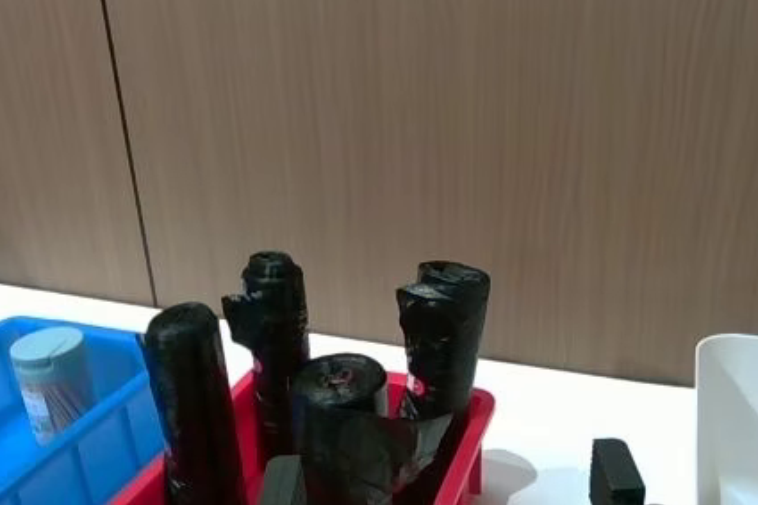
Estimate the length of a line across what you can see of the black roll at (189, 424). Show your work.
Physical size: about 3.6 cm
Opposite edges: (163, 428), (232, 418)
Size in pixels = sqrt((232 - 163)^2 + (428 - 418)^2) = 70 px
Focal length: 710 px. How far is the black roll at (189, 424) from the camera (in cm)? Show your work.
Distance = focal length * physical size / size in pixels = 710 * 3.6 / 70 = 36.5 cm
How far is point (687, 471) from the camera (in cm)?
50.8
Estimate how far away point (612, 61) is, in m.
0.53
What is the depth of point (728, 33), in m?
0.50
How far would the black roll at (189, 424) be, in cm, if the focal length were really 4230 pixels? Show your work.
Distance = focal length * physical size / size in pixels = 4230 * 3.6 / 70 = 217.5 cm
